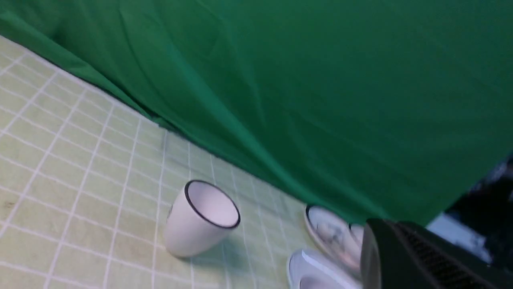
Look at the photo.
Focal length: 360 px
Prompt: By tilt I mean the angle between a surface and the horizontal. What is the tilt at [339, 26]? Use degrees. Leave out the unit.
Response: 89

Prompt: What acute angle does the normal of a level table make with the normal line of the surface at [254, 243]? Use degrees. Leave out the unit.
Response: 0

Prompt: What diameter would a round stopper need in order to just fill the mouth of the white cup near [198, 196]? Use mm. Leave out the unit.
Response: 69

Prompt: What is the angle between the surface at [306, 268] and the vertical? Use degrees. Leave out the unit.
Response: 78

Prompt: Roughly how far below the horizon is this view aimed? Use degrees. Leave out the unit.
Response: 19

